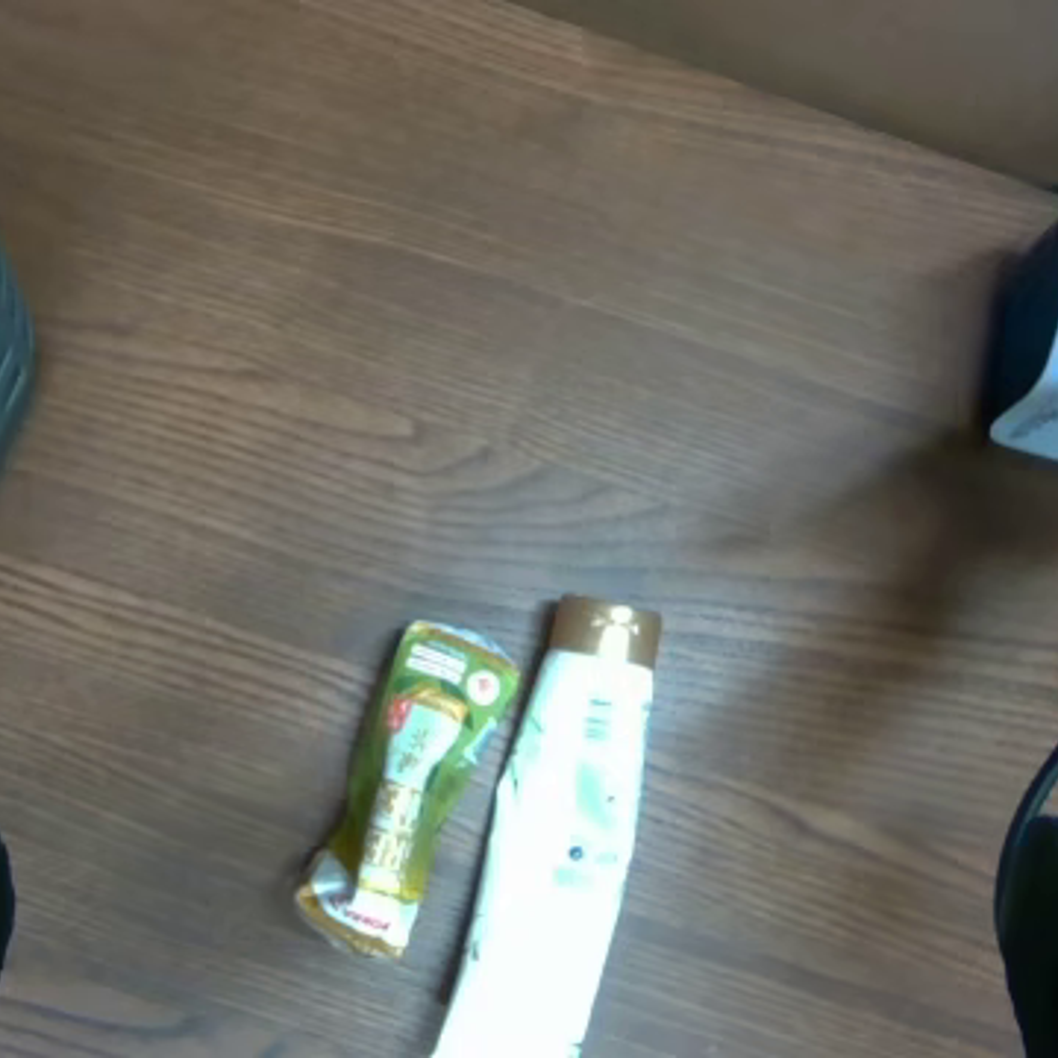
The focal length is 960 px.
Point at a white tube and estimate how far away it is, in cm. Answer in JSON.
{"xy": [562, 833], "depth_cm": 40.7}
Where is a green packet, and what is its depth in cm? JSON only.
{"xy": [451, 686], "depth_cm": 39.9}
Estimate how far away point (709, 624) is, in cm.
46.8
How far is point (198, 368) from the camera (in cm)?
46.6
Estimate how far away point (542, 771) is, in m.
0.413
